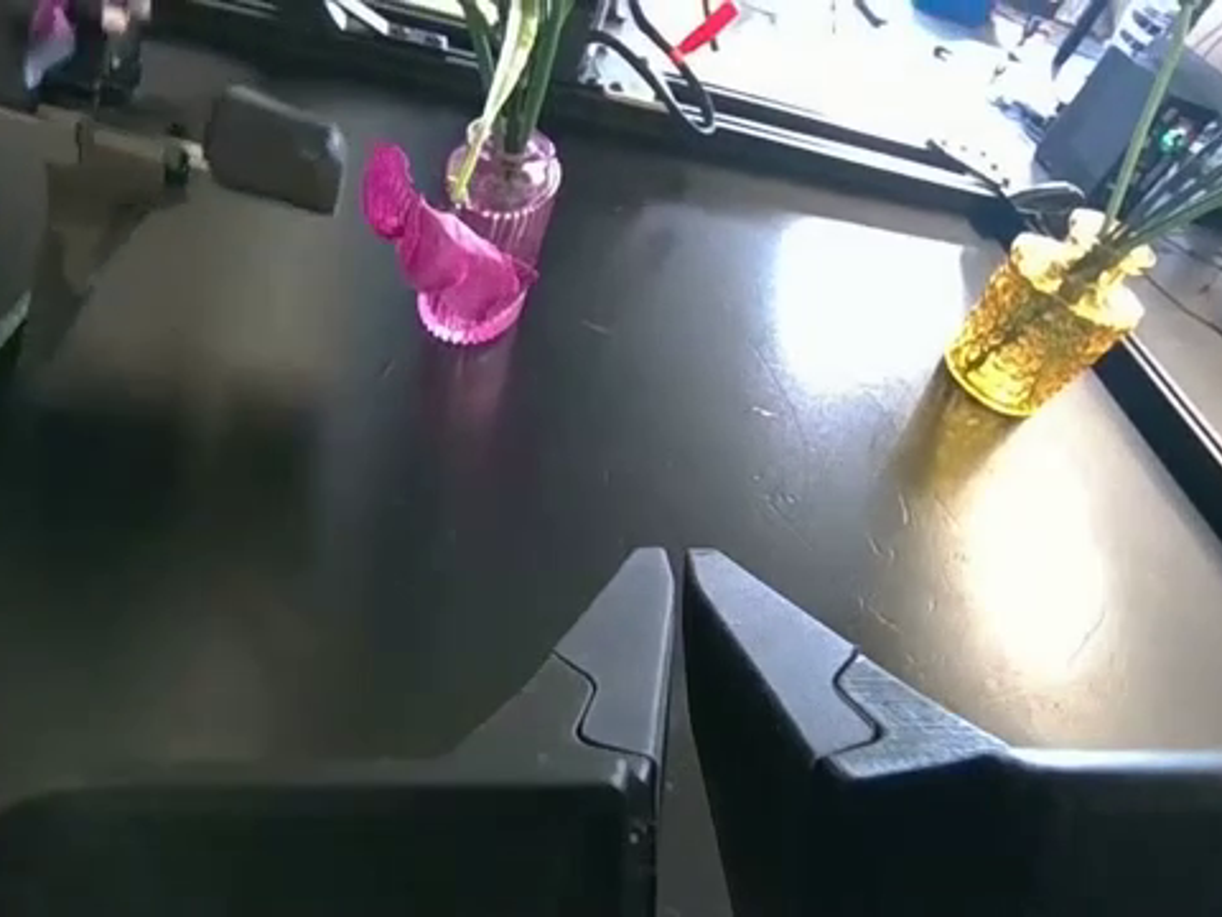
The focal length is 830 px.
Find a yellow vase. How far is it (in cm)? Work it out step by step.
Position in the image: (1045, 322)
Opposite edges: (994, 275), (1101, 352)
Apparent size = √((1101 − 994)² + (352 − 275)²) = 132 px
Physical size ≈ 6.6 cm
Distance from the camera = focal length × physical size / apparent size = 830 × 6.6 / 132 = 41.5 cm
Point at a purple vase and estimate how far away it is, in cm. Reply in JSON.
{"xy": [512, 187], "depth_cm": 33.2}
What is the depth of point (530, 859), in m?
0.034
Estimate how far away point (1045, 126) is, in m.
3.393
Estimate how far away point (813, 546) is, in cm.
34.1
